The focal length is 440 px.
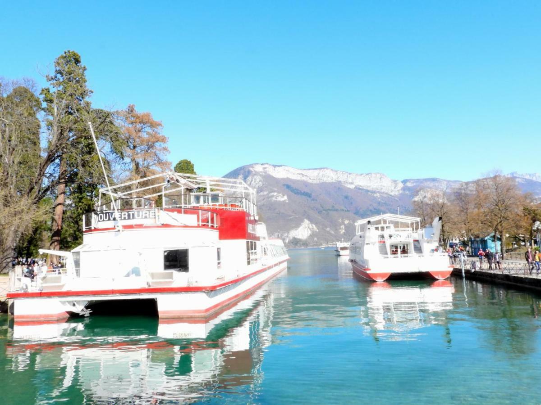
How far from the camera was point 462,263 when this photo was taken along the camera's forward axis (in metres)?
38.5

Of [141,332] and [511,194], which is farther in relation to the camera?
[511,194]

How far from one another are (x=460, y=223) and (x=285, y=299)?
4229 centimetres

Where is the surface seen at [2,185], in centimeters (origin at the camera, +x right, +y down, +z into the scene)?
(-1950, -126, 3180)

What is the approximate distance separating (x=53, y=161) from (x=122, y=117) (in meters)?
15.3

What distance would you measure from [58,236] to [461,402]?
34.7 metres

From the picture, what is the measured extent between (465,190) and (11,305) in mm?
66939

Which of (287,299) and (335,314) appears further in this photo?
(287,299)

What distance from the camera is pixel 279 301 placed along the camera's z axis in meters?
27.8

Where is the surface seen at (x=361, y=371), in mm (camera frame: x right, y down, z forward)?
(2505, 4656, 12031)

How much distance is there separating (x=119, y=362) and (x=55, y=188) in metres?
30.0

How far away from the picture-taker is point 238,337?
1681 centimetres

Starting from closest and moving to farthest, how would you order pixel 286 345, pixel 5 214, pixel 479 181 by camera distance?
1. pixel 286 345
2. pixel 5 214
3. pixel 479 181

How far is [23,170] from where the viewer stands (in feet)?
118

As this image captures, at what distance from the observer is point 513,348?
45.6 feet

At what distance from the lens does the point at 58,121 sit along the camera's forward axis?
3478cm

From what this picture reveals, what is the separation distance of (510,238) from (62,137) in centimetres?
6854

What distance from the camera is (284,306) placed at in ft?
83.9

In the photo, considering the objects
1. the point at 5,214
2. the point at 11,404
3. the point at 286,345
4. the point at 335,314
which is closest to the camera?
the point at 11,404

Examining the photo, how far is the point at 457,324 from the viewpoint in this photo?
18078 millimetres

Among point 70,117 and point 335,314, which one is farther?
point 70,117

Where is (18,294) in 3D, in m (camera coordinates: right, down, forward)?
(-10.97, 3.99, 18.97)

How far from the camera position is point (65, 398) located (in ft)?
34.7
